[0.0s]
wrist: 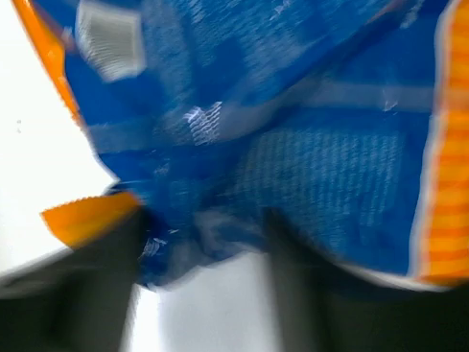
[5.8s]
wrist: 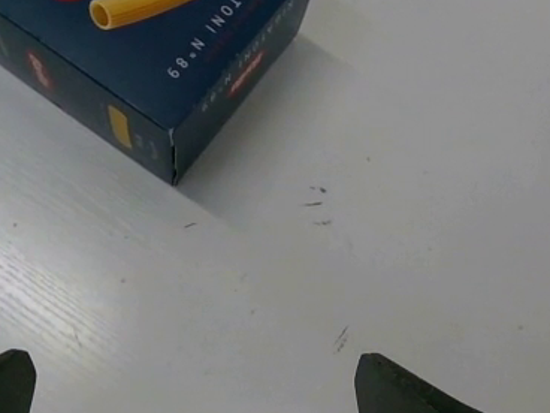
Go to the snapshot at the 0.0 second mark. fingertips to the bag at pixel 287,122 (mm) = 62
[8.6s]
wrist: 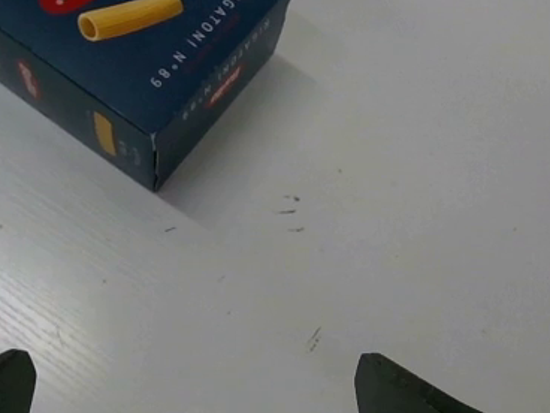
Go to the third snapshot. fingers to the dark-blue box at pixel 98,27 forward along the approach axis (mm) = 245
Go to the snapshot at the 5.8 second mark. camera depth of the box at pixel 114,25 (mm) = 310
